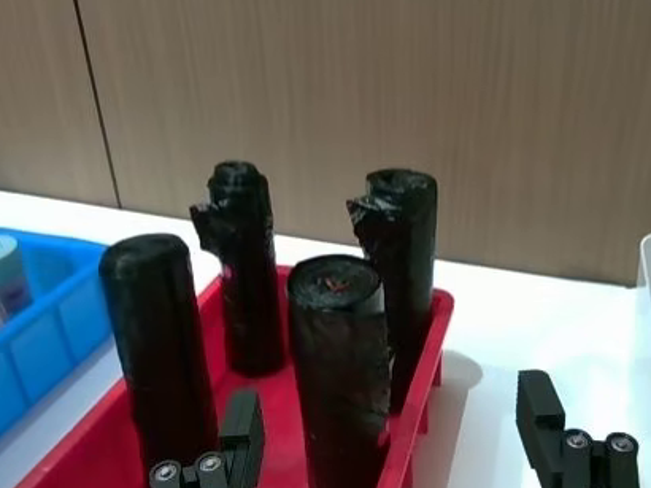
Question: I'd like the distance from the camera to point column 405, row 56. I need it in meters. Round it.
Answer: 0.54 meters

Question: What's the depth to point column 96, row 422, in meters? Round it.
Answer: 0.36 meters

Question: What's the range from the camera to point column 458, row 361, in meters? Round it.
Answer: 0.49 meters

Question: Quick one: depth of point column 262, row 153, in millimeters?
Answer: 650 millimeters

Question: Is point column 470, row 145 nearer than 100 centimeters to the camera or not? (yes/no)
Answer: yes

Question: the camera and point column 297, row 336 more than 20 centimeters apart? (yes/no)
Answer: yes

